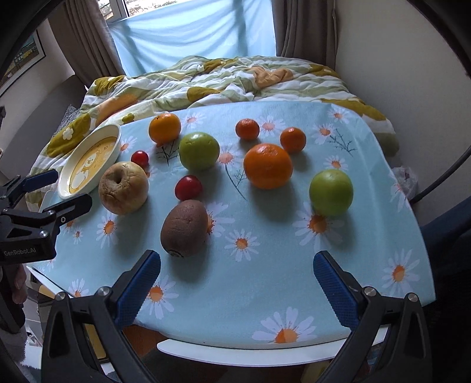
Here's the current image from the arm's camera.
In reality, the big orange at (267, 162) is 2.1 inches wide.
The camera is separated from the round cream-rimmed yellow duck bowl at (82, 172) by 11.6 inches.
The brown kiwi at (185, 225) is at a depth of 6.9 inches.
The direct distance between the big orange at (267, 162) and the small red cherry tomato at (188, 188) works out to 3.8 inches.
